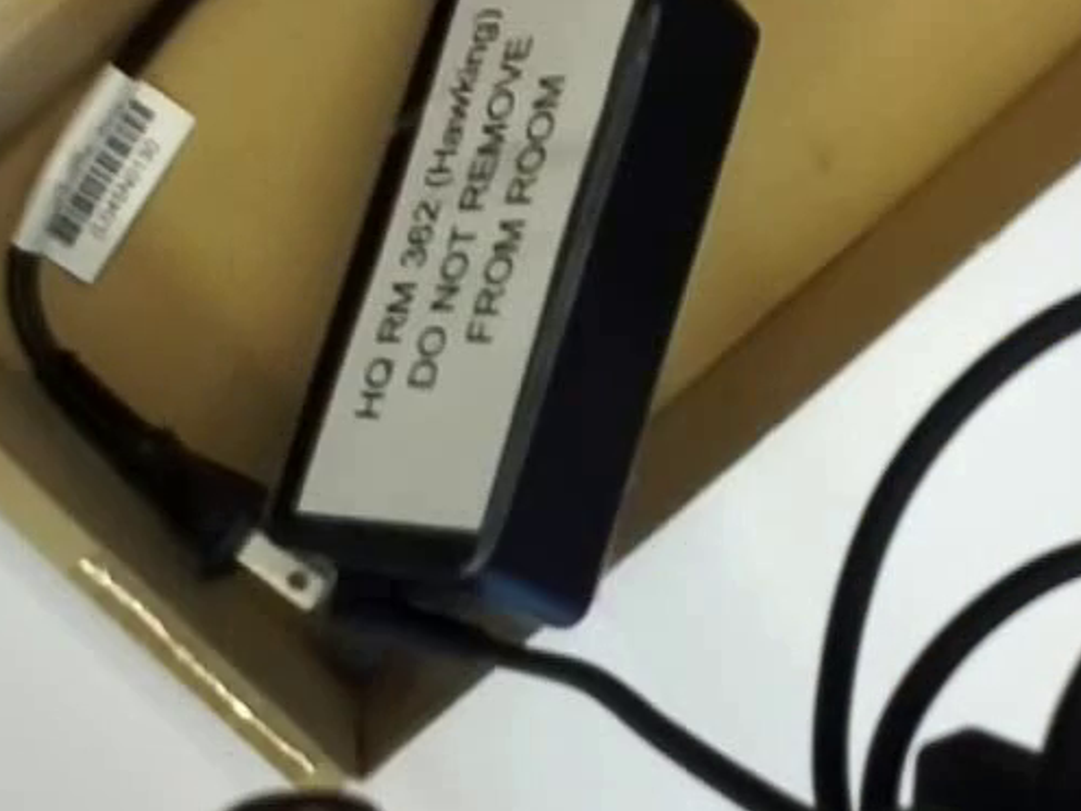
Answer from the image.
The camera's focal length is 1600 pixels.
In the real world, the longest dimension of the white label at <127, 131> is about 3.9 cm.
